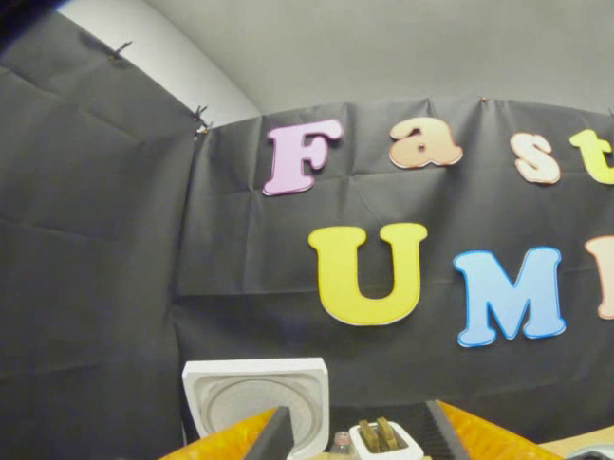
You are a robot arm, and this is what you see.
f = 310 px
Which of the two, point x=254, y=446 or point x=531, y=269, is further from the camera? Point x=531, y=269
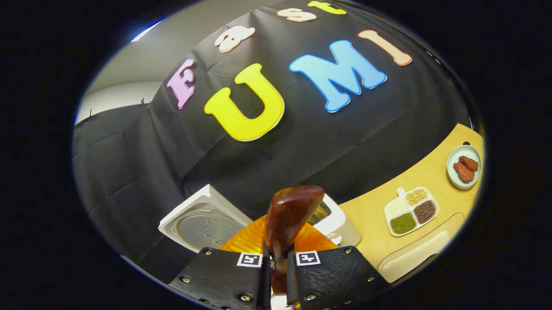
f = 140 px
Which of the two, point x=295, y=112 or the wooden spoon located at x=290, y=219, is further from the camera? Point x=295, y=112
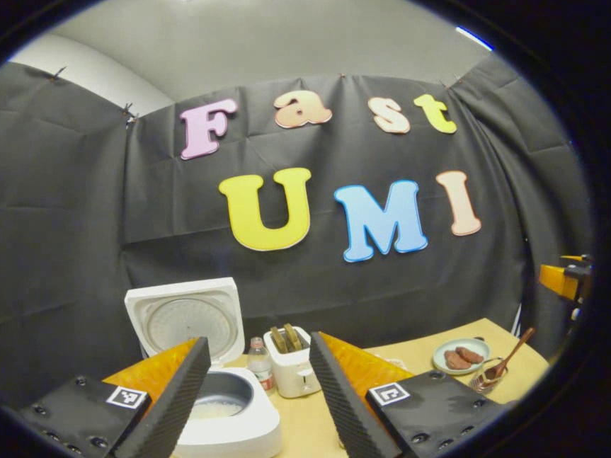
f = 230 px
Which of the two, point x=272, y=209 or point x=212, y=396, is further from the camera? Point x=272, y=209
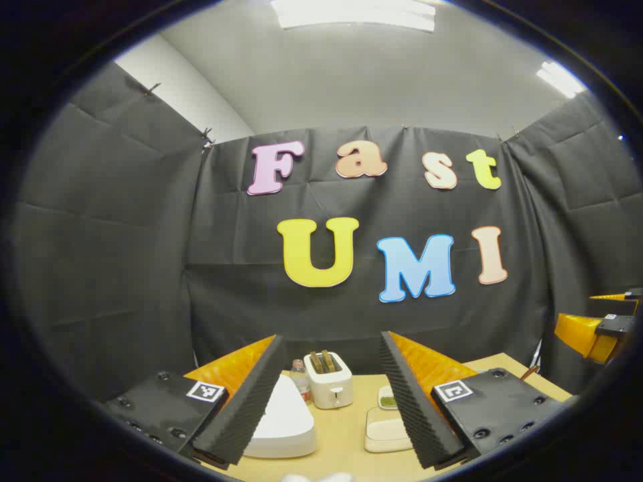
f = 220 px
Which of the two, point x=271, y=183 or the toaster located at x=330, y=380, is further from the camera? Point x=271, y=183
